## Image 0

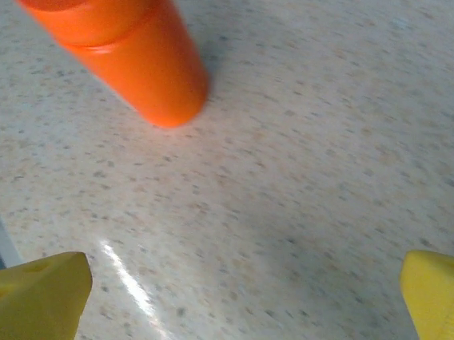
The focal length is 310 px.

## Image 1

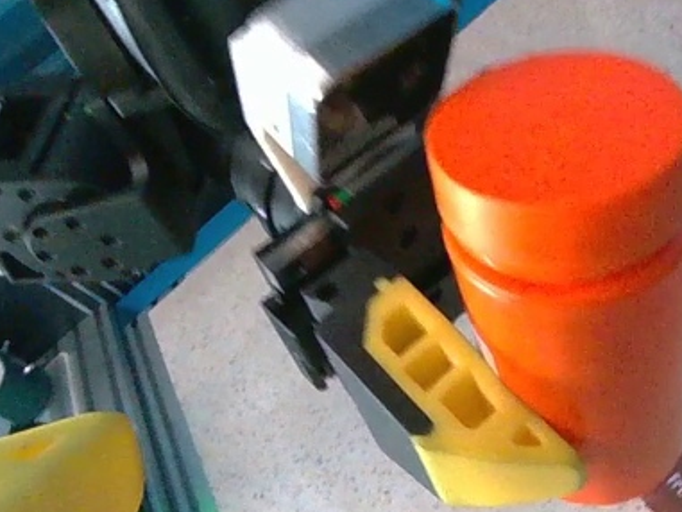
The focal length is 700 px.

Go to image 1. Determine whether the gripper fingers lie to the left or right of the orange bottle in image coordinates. Left.
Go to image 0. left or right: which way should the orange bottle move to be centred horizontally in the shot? Right.
